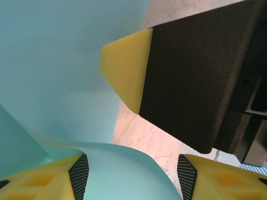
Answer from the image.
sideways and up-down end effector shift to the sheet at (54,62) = 4.1cm left / 5.3cm up.
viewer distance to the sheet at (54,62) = 8.5cm.
